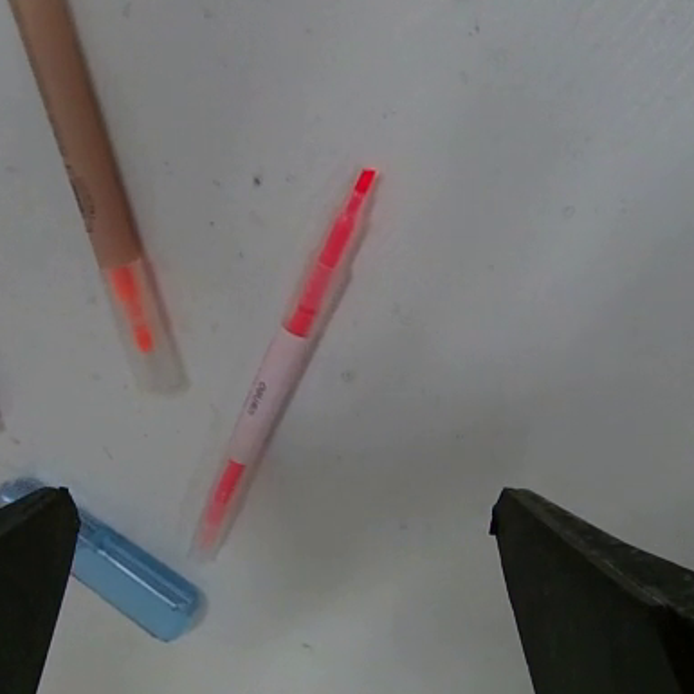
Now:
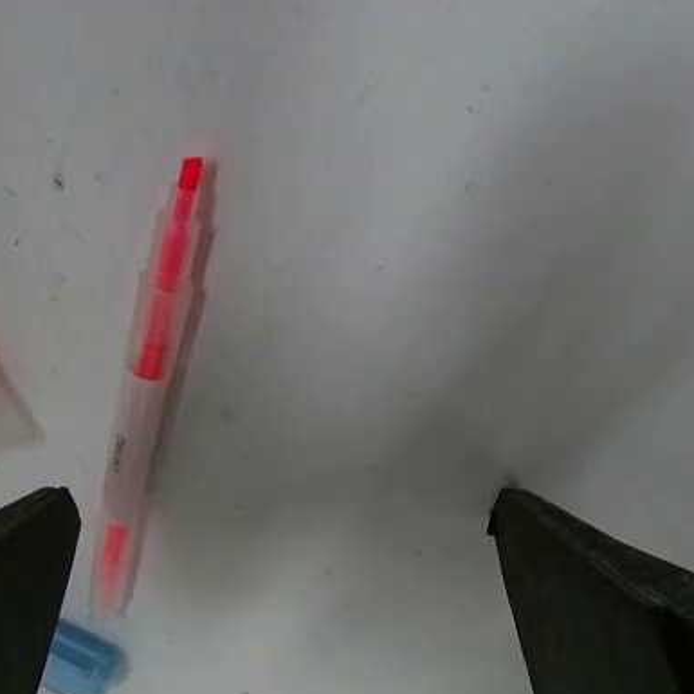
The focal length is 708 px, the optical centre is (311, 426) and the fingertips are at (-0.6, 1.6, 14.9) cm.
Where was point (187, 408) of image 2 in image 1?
[314, 369]
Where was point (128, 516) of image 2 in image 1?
[248, 457]
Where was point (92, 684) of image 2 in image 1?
[174, 620]
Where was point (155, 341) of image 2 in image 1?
[308, 305]
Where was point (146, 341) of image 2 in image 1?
[301, 305]
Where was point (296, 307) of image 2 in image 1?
[420, 292]
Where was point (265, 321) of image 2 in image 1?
[394, 302]
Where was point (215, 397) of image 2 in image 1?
[340, 361]
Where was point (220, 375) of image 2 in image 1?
[348, 343]
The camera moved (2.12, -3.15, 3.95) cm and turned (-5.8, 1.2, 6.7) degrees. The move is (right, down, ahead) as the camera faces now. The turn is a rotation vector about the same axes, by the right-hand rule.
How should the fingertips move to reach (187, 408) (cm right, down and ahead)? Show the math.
Match in image 1: (314, 369)
Lens distortion: small
With the camera's turn undone = (314, 369) rotated by (5.8, -1.2, -6.7) degrees = (288, 297)
Disparity in y = 297 - 408 = -111 px
Pixels from centre = 297 - 426 = -129 px
Depth = (focal length × move down - pixels from centre × move ahead) / disparity = (708 × (-3.15) - (-129) × 3.95) / (-111) = (-2230.2 - (-509.55)) / (-111) = -1720.65 / (-111) = 15.5 cm
Right of the camera = (x - centre x) × depth / focal length = (187 - 311) × 15.5 / 708 = -2.7 cm
Down from the camera = (y - centre y) × depth / focal length = (408 - 426) × 15.5 / 708 = -0.4 cm
Offset = (right, down, depth) - fingertips = (-2.7, -0.4, 15.5) - (-0.6, 1.6, 14.9) = (-2.1, -2.0, 0.6) cm
Between the fingers? no
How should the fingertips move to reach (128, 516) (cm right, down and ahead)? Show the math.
Match in image 1: (248, 457)
Lens distortion: small
With the camera's turn undone = (248, 457) rotated by (5.8, -1.2, -6.7) degrees = (233, 393)
Disparity in y = 393 - 516 = -123 px
Pixels from centre = 393 - 426 = -33 px
Depth = (focal length × move down - pixels from centre × move ahead) / disparity = (708 × (-3.15) - (-33) × 3.95) / (-123) = (-2230.2 - (-130.35)) / (-123) = -2099.85 / (-123) = 17.1 cm
Right of the camera = (x - centre x) × depth / focal length = (128 - 311) × 17.1 / 708 = -4.4 cm
Down from the camera = (y - centre y) × depth / focal length = (516 - 426) × 17.1 / 708 = 2.2 cm
Offset = (right, down, depth) - fingertips = (-4.4, 2.2, 17.1) - (-0.6, 1.6, 14.9) = (-3.8, 0.6, 2.2) cm
Between the fingers? no
